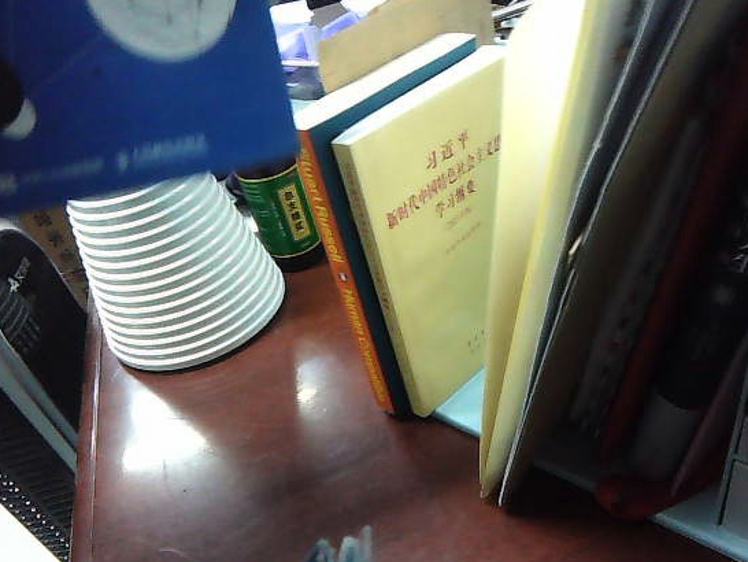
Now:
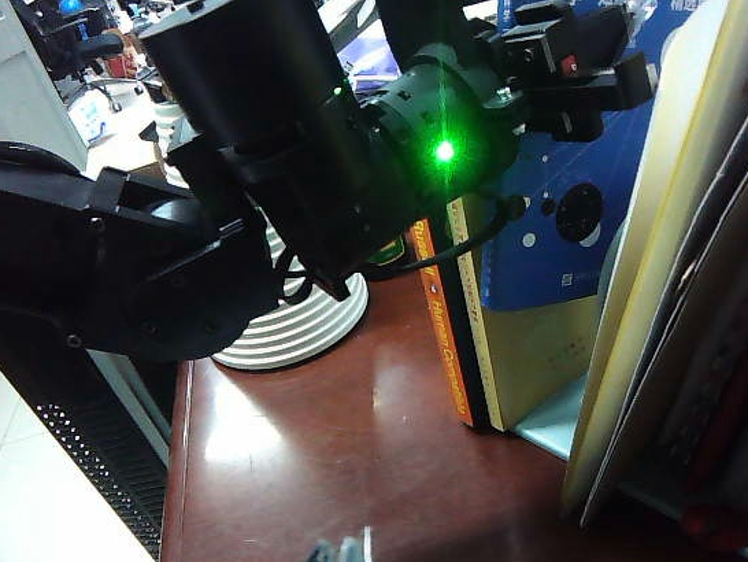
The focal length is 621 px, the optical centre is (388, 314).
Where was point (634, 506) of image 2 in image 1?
[551, 481]
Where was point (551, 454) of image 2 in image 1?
[472, 436]
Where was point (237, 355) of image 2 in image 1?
[147, 356]
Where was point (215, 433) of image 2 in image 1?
[126, 440]
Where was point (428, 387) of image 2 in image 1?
[348, 377]
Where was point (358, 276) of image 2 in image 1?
[273, 267]
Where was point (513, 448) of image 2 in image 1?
[434, 433]
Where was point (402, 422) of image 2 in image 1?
[323, 414]
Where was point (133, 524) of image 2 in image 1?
[49, 541]
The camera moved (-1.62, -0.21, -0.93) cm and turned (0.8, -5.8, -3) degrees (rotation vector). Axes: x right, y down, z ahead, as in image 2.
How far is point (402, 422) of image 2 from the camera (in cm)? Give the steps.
In image 1: (323, 414)
Lens distortion: small
Without the rotation = (323, 414) rotated by (-0.8, 5.8, 3) degrees = (381, 420)
Parallax in x = 381 - 402 = -21 px
Pixels from centre = 381 - 388 = -7 px
Depth = (focal length × move right - pixels from centre × move ahead) / parallax = (621 × (-1.62) - (-7) × (-0.93)) / (-21) = (-1006.02 - 6.51) / (-21) = -1012.53 / (-21) = 48.2 cm
